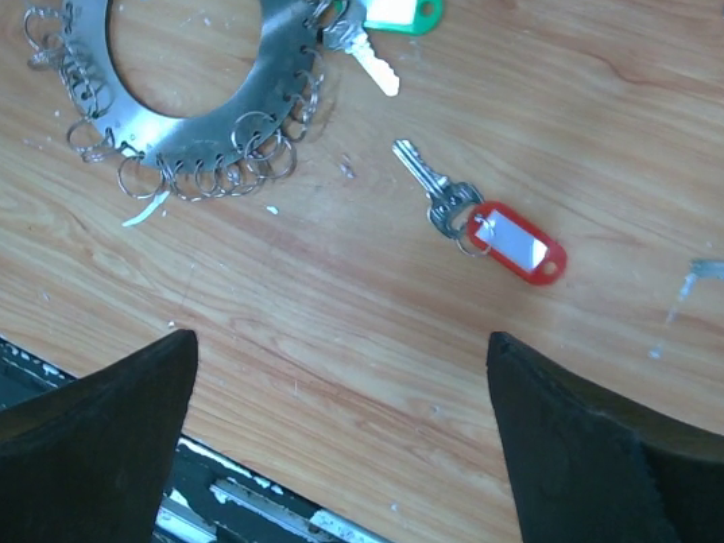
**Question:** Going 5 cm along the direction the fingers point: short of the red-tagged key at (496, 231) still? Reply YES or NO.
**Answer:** YES

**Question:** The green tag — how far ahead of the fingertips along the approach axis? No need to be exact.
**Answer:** 16 cm

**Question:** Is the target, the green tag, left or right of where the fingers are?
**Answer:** right

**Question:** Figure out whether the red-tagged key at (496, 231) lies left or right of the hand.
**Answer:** right

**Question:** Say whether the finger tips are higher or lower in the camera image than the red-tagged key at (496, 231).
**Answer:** lower

